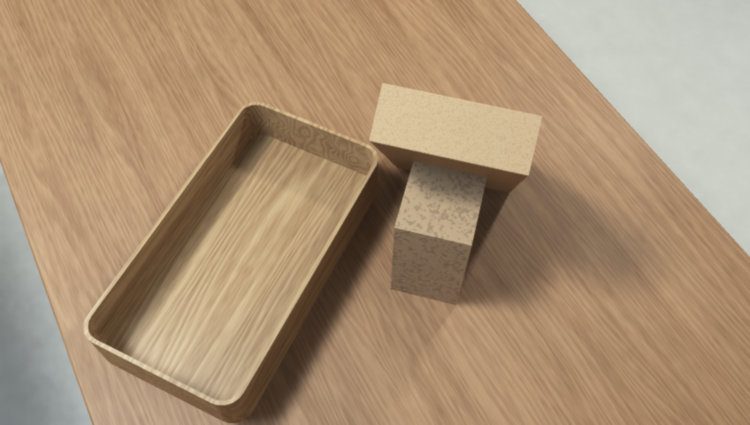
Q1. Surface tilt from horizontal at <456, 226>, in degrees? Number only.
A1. 0

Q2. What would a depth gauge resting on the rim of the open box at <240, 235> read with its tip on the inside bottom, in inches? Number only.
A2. 2.0

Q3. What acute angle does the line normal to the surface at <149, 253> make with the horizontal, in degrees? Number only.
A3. 0

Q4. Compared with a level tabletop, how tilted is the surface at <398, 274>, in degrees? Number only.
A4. 90

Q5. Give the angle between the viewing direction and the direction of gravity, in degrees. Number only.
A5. 31

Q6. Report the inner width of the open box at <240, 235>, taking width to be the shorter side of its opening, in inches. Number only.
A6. 5.8

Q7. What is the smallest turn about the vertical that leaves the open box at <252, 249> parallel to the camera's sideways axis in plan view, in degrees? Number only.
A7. 64

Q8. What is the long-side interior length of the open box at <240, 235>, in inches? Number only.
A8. 10.8

